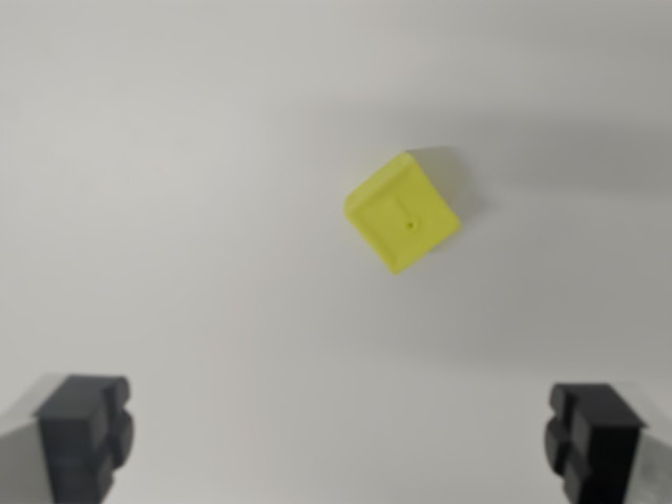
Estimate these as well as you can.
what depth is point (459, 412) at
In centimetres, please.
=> 41.9 centimetres
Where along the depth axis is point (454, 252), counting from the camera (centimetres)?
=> 38.7 centimetres
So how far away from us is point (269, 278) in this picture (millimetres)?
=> 392 millimetres
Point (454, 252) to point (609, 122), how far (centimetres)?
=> 13.5 centimetres
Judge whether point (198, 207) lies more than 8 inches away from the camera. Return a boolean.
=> true
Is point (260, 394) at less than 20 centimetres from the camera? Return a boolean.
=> false
